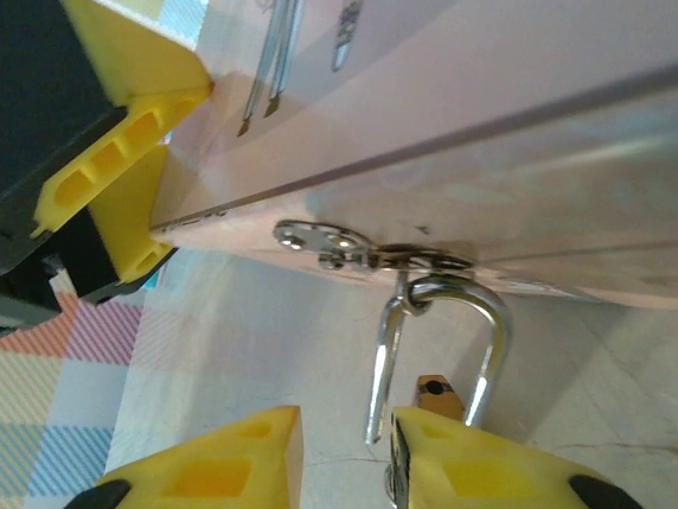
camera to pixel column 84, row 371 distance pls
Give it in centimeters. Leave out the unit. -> 64.2
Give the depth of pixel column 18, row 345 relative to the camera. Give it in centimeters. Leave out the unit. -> 60.4
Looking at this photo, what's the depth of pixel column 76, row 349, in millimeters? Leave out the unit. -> 639
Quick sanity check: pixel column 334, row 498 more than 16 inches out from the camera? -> No.
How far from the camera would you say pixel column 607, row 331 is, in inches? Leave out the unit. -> 4.3
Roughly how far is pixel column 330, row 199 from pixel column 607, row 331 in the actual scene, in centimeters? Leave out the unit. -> 8.2
